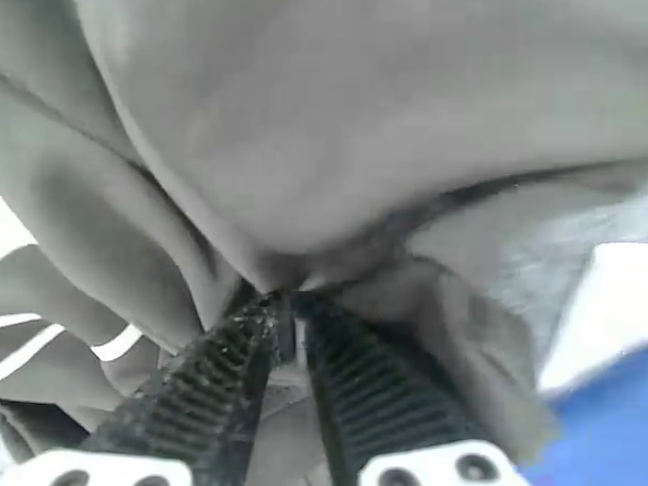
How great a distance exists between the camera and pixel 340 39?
100 mm

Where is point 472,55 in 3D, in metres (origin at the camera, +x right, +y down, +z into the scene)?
(0.029, -0.037, 0.098)

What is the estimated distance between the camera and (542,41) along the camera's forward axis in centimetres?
9.5

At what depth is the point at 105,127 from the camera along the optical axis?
0.122m

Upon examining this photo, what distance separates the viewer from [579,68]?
97mm

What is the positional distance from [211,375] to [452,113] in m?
0.073

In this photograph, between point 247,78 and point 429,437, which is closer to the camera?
point 429,437

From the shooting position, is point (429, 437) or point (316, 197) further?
point (316, 197)

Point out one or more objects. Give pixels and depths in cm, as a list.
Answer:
- olive shirt (336, 128): 11.1 cm

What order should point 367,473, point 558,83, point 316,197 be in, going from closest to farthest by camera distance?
point 367,473, point 558,83, point 316,197

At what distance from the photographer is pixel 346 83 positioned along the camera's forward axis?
0.105 metres

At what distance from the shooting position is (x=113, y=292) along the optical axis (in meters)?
0.135

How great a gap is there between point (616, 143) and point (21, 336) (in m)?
0.175

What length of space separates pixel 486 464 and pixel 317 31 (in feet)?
0.274

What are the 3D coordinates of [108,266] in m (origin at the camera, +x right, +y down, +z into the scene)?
(-0.058, 0.006, 0.133)

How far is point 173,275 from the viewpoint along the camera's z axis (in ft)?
0.472

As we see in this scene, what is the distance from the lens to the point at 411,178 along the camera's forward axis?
11.4cm

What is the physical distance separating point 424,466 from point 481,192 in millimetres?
67
